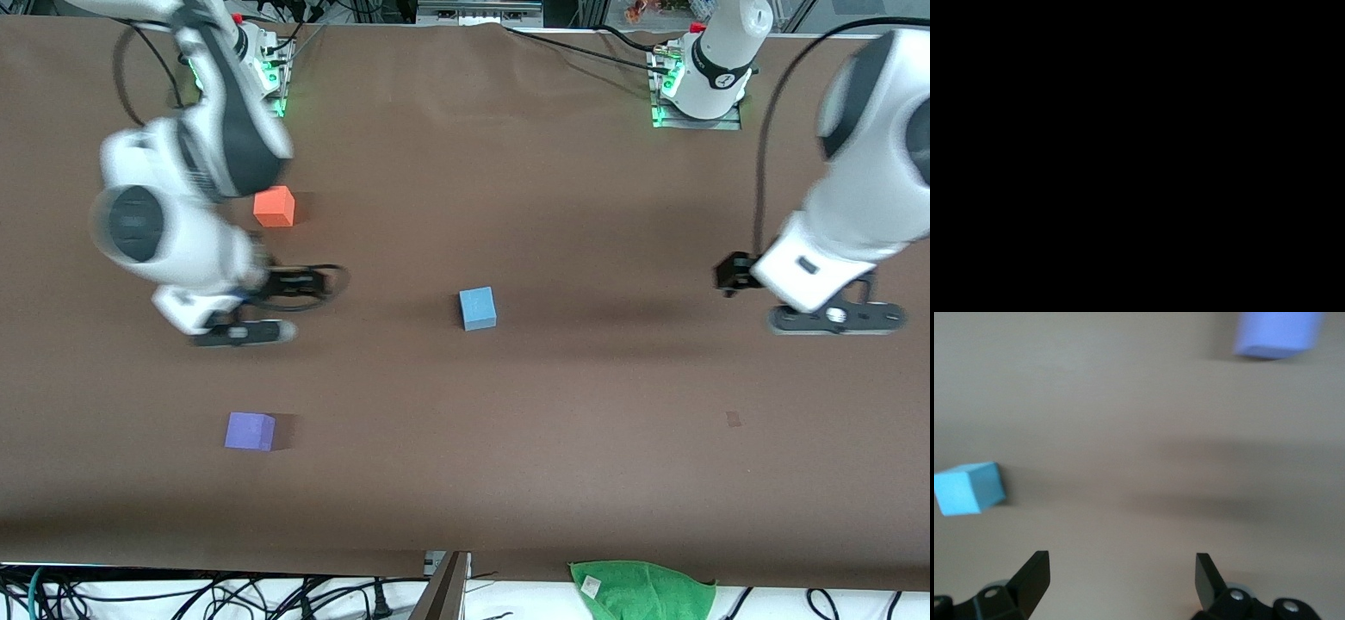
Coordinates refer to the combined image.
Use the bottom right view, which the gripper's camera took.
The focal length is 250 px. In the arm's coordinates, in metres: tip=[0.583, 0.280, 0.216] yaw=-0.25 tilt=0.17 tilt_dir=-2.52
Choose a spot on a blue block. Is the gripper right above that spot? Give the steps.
Blue block: at (969, 488)
Spot straight below the gripper: (1147, 471)
Error right in the image ≈ -0.247 m
Error up in the image ≈ -0.014 m
Image right, in the arm's axes = (cos(yaw), sin(yaw)) = (cos(-0.25), sin(-0.25)) = (0.969, -0.247)
Image up, in the arm's axes = (-sin(yaw), cos(yaw)) = (0.247, 0.969)
Move = error right × image right + error up × image up = -0.247 × (0.969, -0.247) + (-0.014) × (0.247, 0.969) = (-0.243, 0.047) m
Target = tip + move = (0.583, 0.280) + (-0.243, 0.047) = (0.340, 0.327) m
Distance to move = √((-0.243)² + 0.047²) = 0.248 m
Lined up (within 0.02 m)? 0.248 ≥ 0.02, so no
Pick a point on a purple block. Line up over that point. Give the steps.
Purple block: at (1278, 334)
Spot straight below the gripper: (1147, 471)
Error right in the image ≈ 0.141 m
Error up in the image ≈ 0.167 m
Image right, in the arm's axes = (cos(yaw), sin(yaw)) = (cos(-0.25), sin(-0.25)) = (0.969, -0.247)
Image up, in the arm's axes = (-sin(yaw), cos(yaw)) = (0.247, 0.969)
Move = error right × image right + error up × image up = 0.141 × (0.969, -0.247) + 0.167 × (0.247, 0.969) = (0.178, 0.127) m
Target = tip + move = (0.583, 0.280) + (0.178, 0.127) = (0.761, 0.407) m
Distance to move = √(0.178² + 0.127²) = 0.219 m
Already lined up (within 0.02 m)? 0.219 ≥ 0.02, so no
